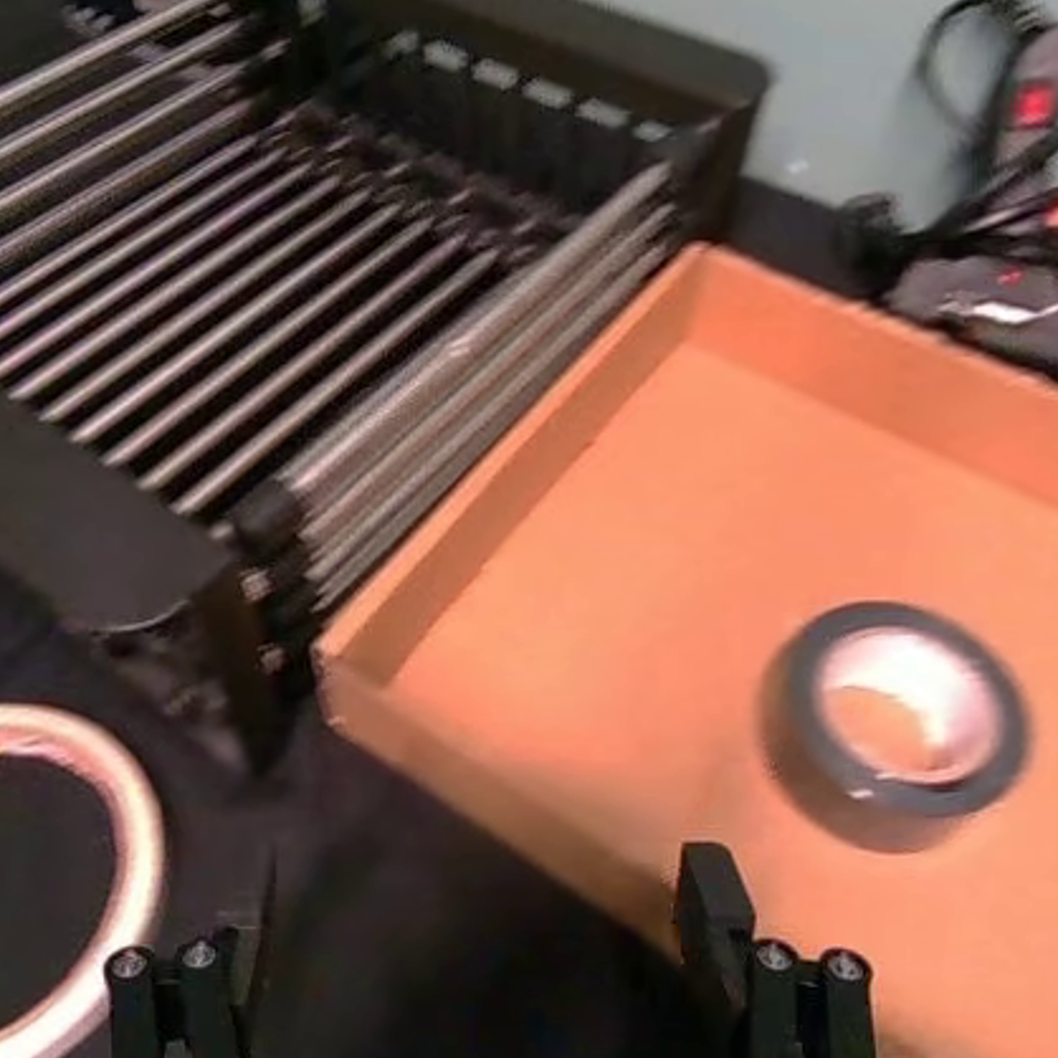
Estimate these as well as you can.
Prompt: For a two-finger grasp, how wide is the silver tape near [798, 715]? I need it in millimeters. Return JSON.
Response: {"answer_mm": 61}

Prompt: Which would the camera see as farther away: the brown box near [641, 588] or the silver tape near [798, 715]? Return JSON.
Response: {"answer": "brown box"}

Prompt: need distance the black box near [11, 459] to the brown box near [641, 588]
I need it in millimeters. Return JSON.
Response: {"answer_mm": 177}

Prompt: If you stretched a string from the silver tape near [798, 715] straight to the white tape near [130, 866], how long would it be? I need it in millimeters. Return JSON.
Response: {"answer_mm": 166}

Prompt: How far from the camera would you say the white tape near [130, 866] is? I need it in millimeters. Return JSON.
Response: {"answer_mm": 238}

